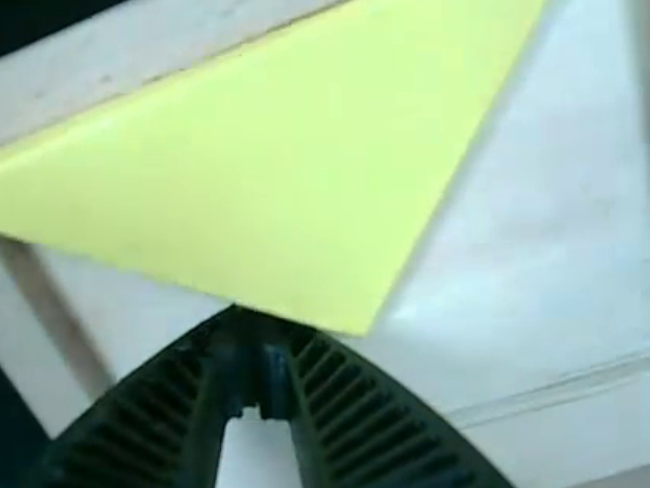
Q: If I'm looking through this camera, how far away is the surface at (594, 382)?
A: 5.4 inches.
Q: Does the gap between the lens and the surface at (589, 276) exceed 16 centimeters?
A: No.
